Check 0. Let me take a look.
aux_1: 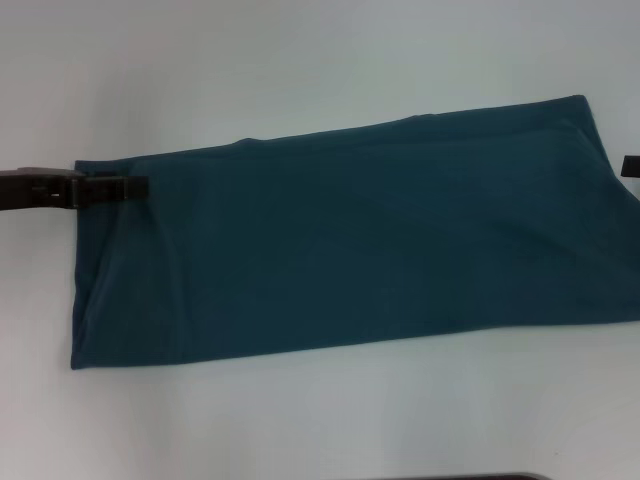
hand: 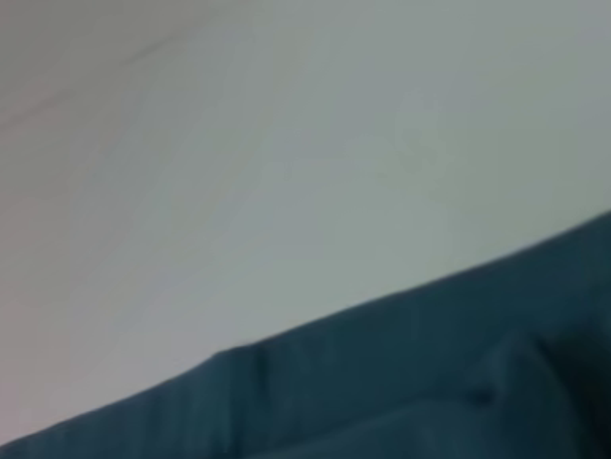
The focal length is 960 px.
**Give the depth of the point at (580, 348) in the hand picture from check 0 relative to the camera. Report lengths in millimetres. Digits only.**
261

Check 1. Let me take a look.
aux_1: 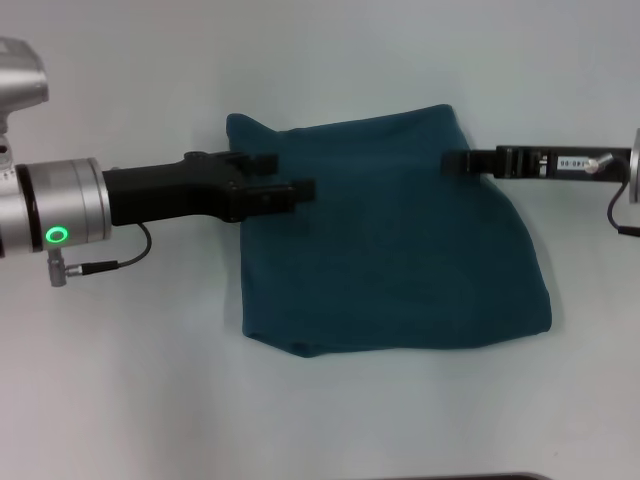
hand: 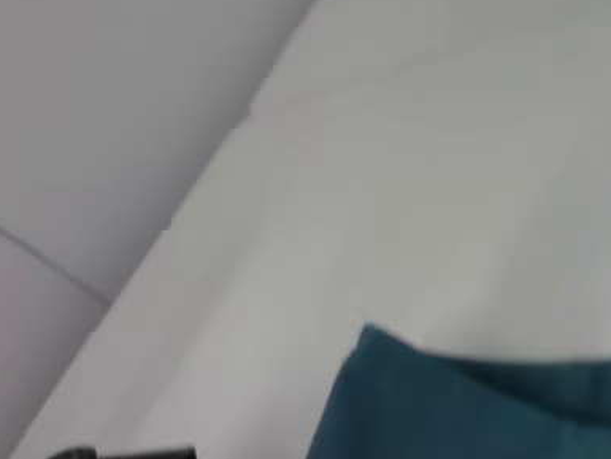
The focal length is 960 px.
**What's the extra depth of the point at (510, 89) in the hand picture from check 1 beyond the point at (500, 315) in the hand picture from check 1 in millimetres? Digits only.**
115

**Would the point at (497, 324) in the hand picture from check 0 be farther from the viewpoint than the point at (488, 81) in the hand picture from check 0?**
no

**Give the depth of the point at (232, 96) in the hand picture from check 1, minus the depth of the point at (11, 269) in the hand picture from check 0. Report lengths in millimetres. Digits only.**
419

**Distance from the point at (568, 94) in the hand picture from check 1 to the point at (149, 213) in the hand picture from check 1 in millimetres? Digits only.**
532

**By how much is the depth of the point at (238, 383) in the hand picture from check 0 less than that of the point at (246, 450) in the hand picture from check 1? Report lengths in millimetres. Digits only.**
151

